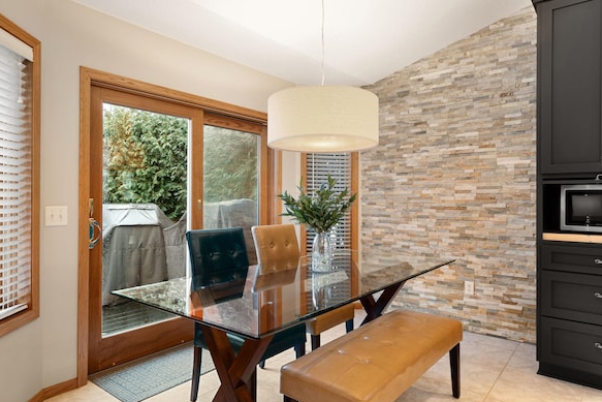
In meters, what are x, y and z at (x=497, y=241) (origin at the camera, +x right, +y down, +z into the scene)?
(1.73, 0.35, 3.35)

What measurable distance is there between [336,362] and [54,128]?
6.86ft

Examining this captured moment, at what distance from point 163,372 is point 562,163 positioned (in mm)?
3051

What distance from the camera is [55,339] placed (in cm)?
235

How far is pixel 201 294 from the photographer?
72.1 inches

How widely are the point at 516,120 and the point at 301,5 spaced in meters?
2.05

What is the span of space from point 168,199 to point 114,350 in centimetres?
116

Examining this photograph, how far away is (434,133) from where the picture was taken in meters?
3.74

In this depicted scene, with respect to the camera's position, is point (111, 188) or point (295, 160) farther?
point (295, 160)

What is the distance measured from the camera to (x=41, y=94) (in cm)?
228

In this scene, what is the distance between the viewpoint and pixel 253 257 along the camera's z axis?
3775 mm

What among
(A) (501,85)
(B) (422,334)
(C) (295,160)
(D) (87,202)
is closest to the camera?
(B) (422,334)

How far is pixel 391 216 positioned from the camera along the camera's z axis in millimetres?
4000

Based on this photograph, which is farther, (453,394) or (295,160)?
(295,160)

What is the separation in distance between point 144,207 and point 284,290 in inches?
63.2

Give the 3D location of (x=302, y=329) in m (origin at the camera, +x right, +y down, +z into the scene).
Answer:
(0.01, 0.76, 2.29)

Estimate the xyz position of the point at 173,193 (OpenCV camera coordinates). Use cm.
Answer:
(-103, -6, 314)

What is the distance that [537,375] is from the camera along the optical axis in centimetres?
263

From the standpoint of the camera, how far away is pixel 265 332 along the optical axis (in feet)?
4.25

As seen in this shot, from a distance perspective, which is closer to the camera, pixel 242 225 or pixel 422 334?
pixel 422 334

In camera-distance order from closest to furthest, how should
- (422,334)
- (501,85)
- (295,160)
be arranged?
(422,334) < (501,85) < (295,160)

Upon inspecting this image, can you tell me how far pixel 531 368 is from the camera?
2.74 metres

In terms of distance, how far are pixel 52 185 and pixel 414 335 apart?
2263 mm
